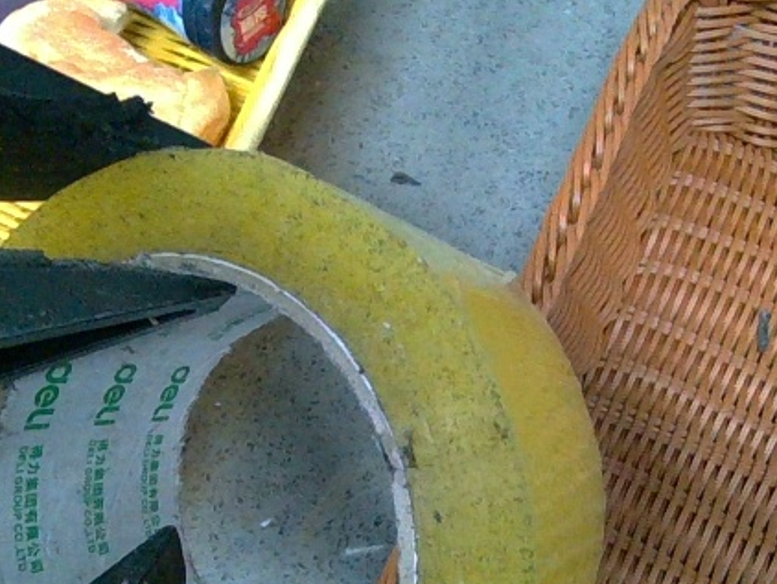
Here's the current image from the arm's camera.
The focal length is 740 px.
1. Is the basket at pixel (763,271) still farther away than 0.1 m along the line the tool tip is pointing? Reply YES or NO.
YES
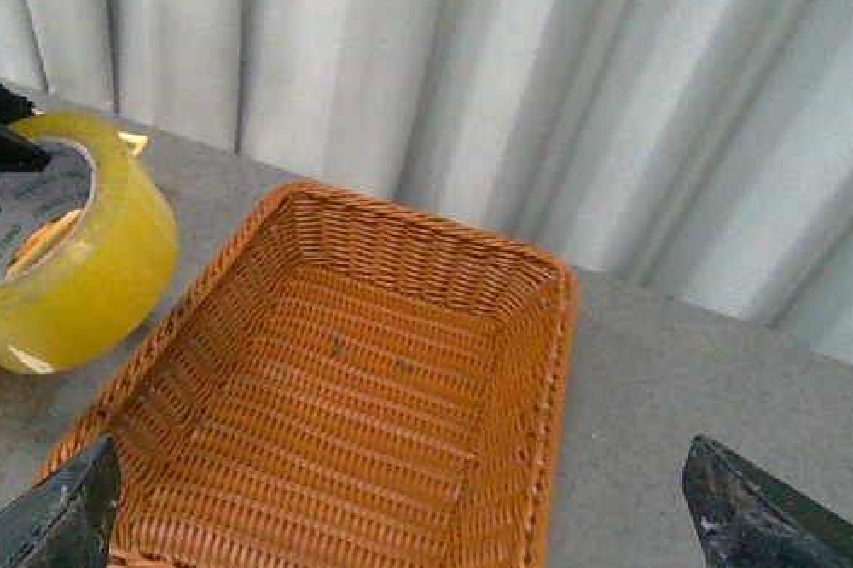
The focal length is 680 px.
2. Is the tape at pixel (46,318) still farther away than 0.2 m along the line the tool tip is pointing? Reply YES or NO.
NO
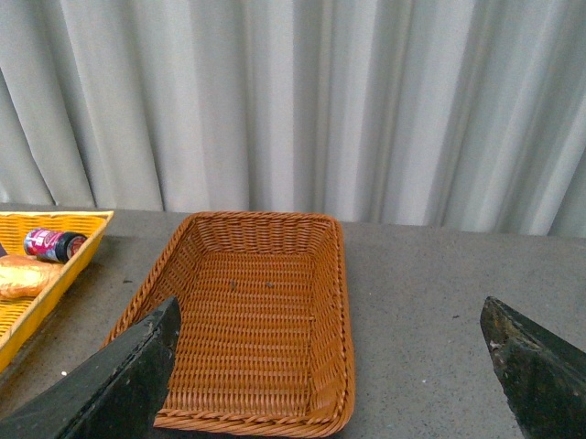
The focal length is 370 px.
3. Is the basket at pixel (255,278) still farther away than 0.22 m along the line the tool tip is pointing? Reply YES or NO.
YES
